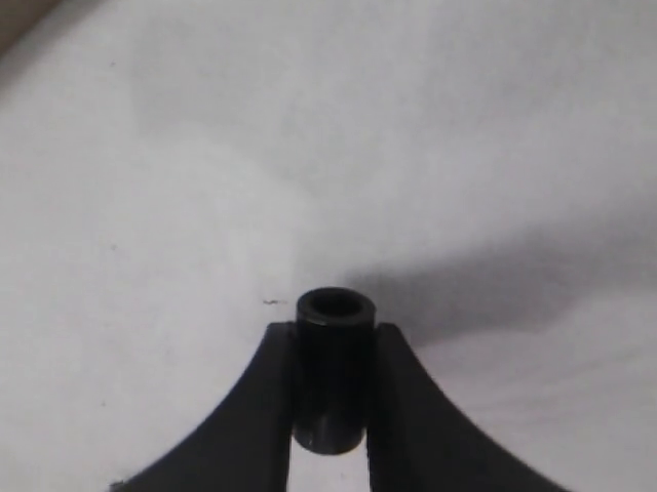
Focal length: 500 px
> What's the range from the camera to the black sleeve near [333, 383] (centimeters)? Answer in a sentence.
From the viewpoint of this photo, the black sleeve near [333, 383] is 10.8 cm away.
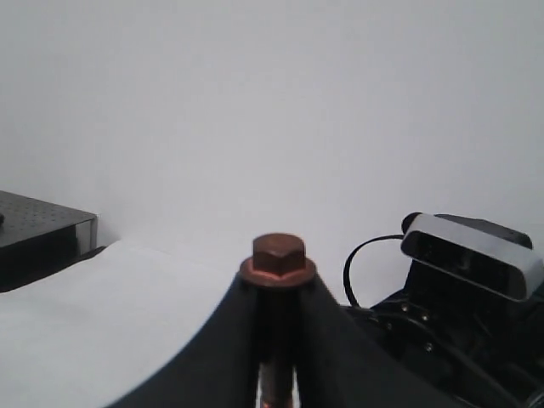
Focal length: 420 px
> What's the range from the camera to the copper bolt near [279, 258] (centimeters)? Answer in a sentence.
From the viewpoint of this photo, the copper bolt near [279, 258] is 10.4 cm away.
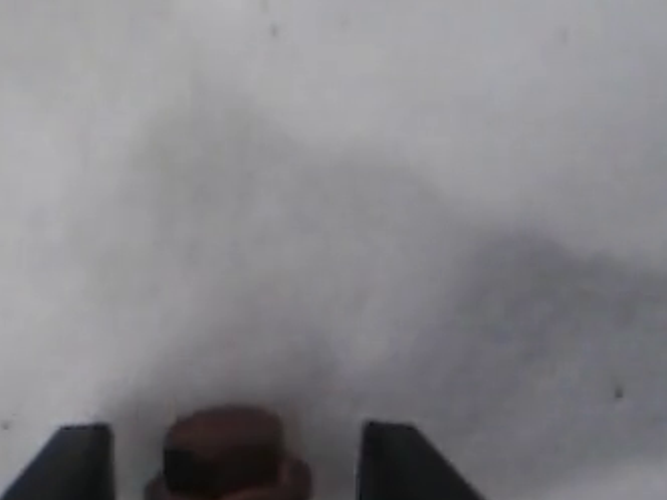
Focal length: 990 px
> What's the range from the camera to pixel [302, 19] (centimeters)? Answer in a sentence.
From the viewpoint of this photo, pixel [302, 19] is 12.0 cm away.
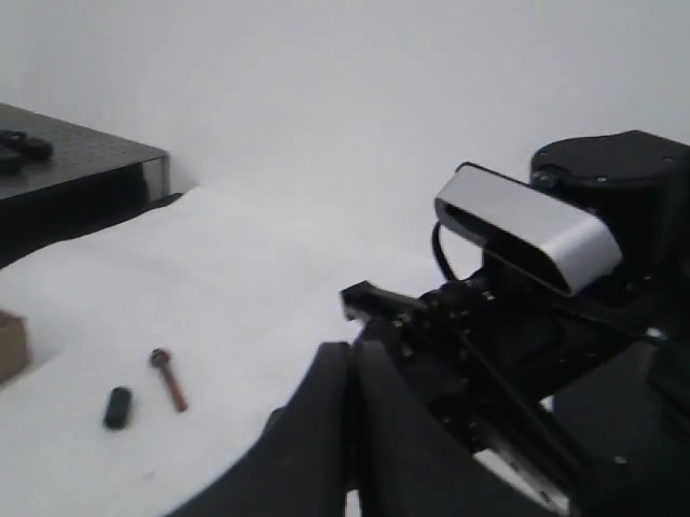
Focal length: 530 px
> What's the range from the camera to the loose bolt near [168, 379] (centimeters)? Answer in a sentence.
From the viewpoint of this photo, the loose bolt near [168, 379] is 46.8 cm away.
